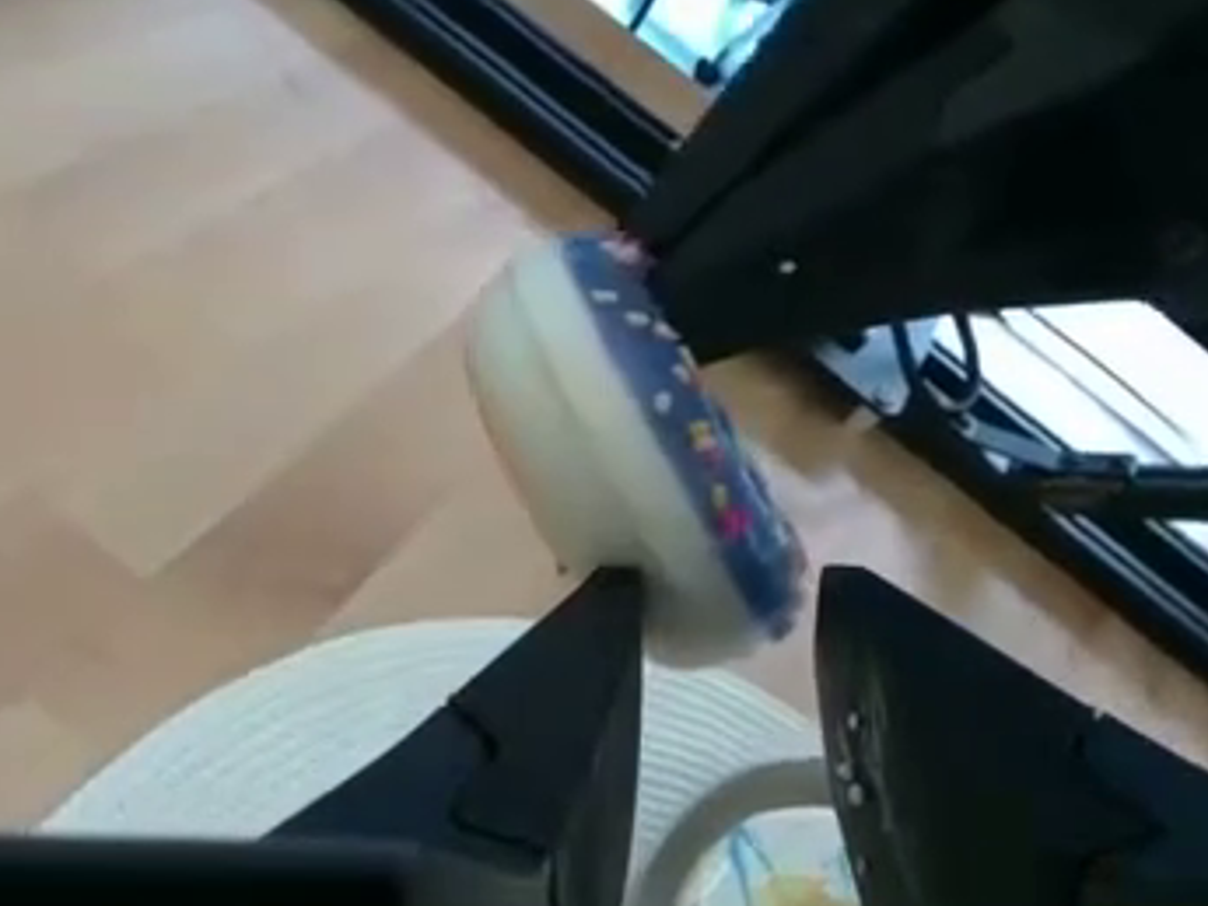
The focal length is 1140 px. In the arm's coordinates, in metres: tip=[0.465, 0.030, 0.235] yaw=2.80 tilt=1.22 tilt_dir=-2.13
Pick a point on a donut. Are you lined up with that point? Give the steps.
Donut: pixel (639, 449)
Spot straight below the gripper: (699, 620)
Error right in the image ≈ -0.012 m
Error up in the image ≈ 0.011 m
Image right, in the arm's axes = (cos(yaw), sin(yaw)) = (cos(2.80), sin(2.80)) = (-0.942, 0.335)
Image up, in the arm's axes = (-sin(yaw), cos(yaw)) = (-0.335, -0.942)
Move = error right × image right + error up × image up = -0.012 × (-0.942, 0.335) + 0.011 × (-0.335, -0.942) = (0.008, -0.014) m
New position = tip + move = (0.465, 0.030) + (0.008, -0.014) = (0.473, 0.016) m
Length of the move = √(0.008² + (-0.014)²) = 0.016 m
Lined up (within 0.02 m)? 0.016 < 0.02, so yes
